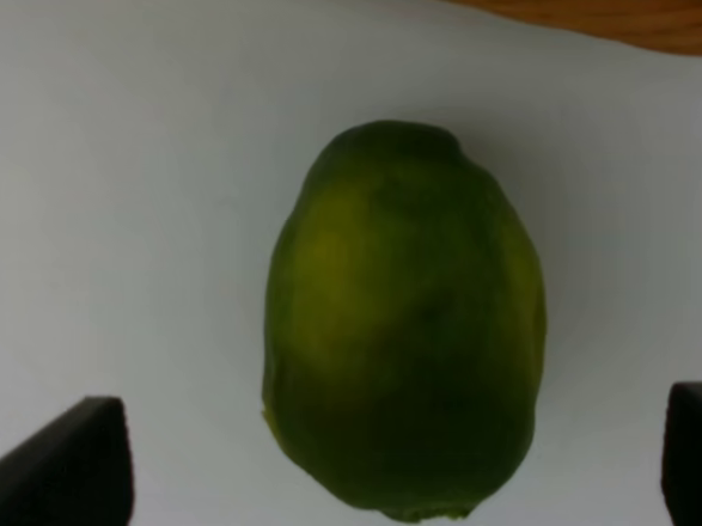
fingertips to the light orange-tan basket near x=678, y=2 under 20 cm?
Yes

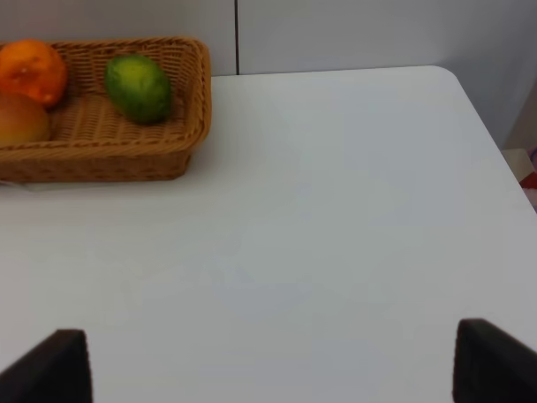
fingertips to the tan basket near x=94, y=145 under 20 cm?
No

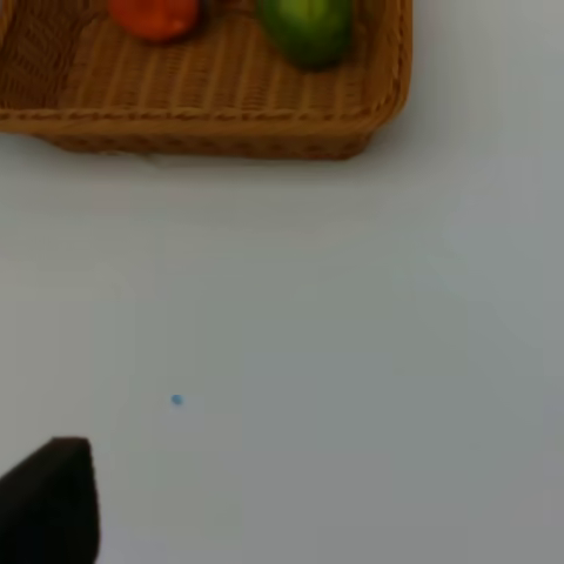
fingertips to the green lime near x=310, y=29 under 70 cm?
Yes

